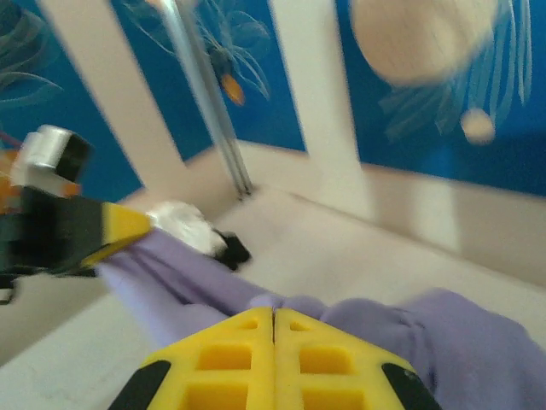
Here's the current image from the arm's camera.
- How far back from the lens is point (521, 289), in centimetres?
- About 44.4 cm
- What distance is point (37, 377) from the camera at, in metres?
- About 0.555 m
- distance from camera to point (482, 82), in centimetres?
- About 37.6 cm
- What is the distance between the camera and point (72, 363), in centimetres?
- About 56.0 cm
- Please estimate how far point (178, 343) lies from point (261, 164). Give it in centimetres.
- About 77.3 cm
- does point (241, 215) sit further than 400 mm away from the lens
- Yes
